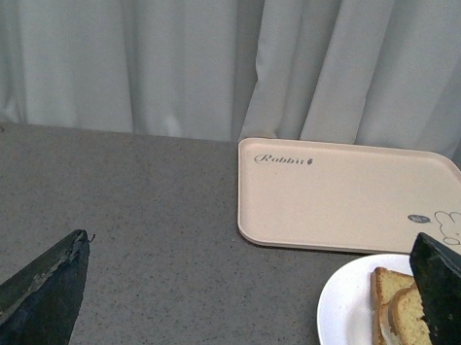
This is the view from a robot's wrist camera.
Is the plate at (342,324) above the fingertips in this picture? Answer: No.
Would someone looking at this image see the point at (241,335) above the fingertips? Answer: No.
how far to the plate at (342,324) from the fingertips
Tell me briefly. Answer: About 325 millimetres from the plate at (342,324).
